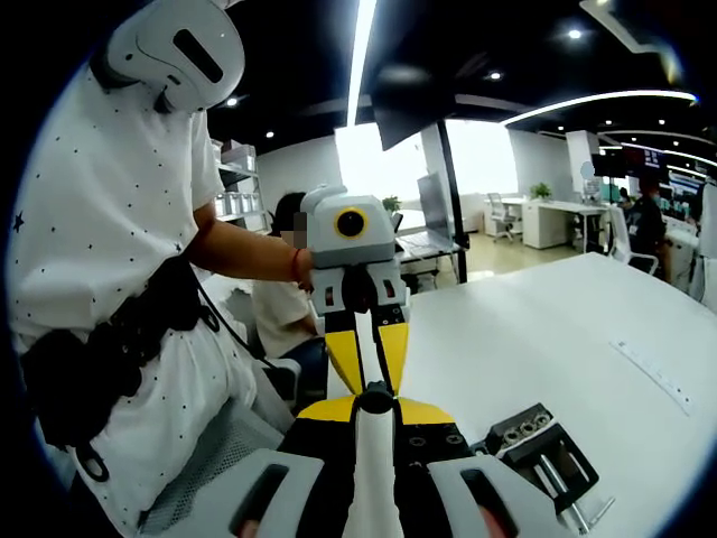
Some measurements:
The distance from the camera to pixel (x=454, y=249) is 73 cm.
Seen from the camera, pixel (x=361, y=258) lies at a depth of 22 cm.
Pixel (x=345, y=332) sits 18 cm from the camera.
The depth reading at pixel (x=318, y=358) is 86 cm.
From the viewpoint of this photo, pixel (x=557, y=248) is 300 cm away.
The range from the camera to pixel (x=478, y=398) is 31 cm.
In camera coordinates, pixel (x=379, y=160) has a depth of 407 cm.
